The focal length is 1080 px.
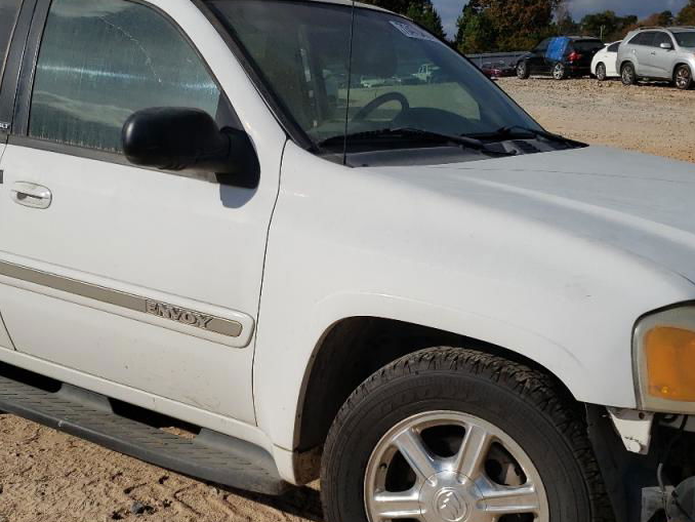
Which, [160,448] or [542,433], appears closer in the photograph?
[542,433]

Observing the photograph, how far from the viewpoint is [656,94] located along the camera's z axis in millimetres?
26128

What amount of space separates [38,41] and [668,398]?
265 cm

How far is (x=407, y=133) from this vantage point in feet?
12.3

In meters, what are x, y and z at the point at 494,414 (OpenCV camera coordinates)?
(0.40, 0.41, 2.92)

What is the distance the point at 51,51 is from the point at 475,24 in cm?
5273

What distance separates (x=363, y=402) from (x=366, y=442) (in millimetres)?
118

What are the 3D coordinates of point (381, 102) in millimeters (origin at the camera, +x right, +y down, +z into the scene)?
(120, -562, 3871)

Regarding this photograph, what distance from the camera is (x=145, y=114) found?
3175 millimetres

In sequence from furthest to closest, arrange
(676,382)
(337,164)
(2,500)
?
(2,500) → (337,164) → (676,382)

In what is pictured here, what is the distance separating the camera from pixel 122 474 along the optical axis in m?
4.25

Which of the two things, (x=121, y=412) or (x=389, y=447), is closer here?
(x=389, y=447)

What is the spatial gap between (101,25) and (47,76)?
293 millimetres

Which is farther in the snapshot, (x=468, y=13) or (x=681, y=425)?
(x=468, y=13)

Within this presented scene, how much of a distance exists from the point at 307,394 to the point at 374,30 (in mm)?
1680

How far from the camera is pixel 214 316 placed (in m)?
3.43

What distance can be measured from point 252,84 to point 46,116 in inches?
36.1

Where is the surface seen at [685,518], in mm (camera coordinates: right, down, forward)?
(873, 666, 2810)

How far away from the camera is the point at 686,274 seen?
9.20ft

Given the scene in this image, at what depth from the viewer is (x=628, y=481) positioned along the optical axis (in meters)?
2.84

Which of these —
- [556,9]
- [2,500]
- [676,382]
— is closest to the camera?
[676,382]

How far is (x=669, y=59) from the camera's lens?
2795cm

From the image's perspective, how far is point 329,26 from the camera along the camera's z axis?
4108 mm
